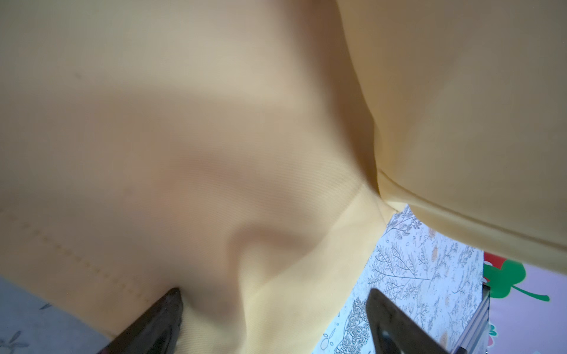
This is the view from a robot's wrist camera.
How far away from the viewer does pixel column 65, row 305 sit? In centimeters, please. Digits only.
7.7
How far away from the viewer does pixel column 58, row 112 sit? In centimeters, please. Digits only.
6.9
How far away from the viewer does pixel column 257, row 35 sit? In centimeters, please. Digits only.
9.4
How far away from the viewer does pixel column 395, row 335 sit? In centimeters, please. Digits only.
7.1
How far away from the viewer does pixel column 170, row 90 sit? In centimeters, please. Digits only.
8.4
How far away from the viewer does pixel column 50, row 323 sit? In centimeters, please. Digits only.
7.6
